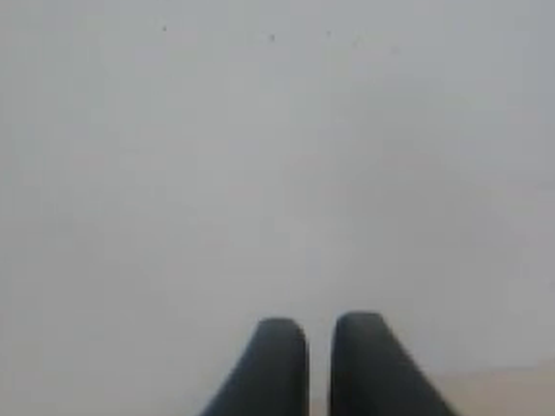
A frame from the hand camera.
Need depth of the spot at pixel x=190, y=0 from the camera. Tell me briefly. From the lens, the spot at pixel x=190, y=0 is about 63.9 cm away.
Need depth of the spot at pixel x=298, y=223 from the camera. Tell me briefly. From the lens, the spot at pixel x=298, y=223 is about 69.1 cm away.
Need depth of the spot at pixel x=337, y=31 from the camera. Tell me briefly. From the lens, the spot at pixel x=337, y=31 is about 66.1 cm away.
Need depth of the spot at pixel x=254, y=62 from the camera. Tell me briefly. From the lens, the spot at pixel x=254, y=62 is about 65.6 cm away.
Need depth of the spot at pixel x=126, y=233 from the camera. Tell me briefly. From the lens, the spot at pixel x=126, y=233 is about 67.2 cm away.
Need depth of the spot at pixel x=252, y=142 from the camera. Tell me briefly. From the lens, the spot at pixel x=252, y=142 is about 67.0 cm away.
